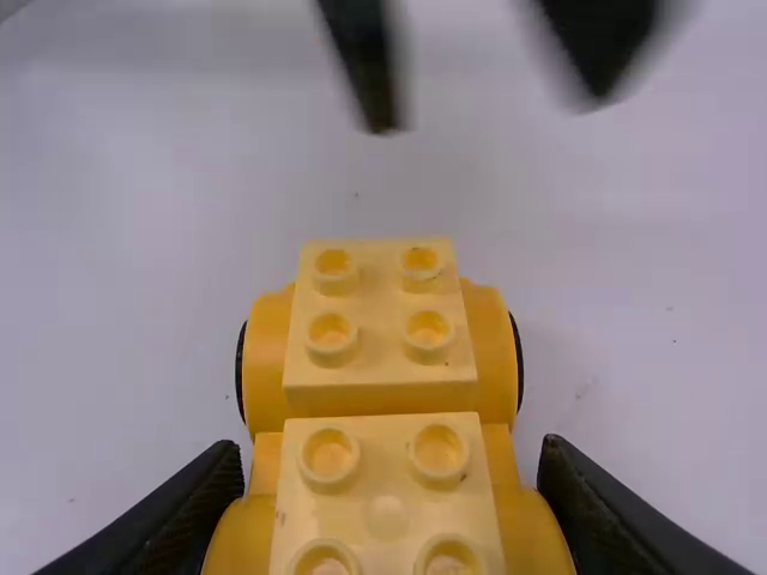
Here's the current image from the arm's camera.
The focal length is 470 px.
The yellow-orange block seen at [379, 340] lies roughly 0.030 meters from the fingertips.
